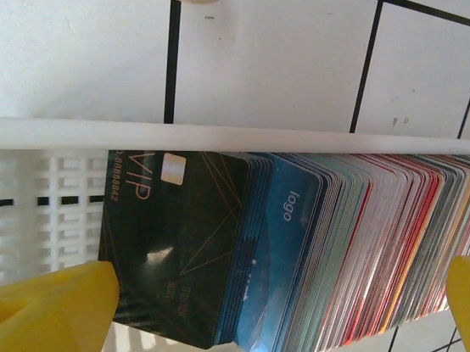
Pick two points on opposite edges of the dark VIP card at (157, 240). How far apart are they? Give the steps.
Physical size ≈ 5.2 cm
Endpoints: (102, 231), (232, 254)
Size in the image = √((232 − 102)² + (254 − 231)²) = 132 px
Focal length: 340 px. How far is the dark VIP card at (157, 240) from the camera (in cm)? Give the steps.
Depth = focal length × physical size / size in the image = 340 × 5.2 / 132 = 13.4 cm
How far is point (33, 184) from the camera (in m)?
0.120
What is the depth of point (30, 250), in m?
0.127
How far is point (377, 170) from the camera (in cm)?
12.7
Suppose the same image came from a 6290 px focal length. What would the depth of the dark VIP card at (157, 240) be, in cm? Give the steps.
Depth = focal length × physical size / size in the image = 6290 × 5.2 / 132 = 247.8 cm
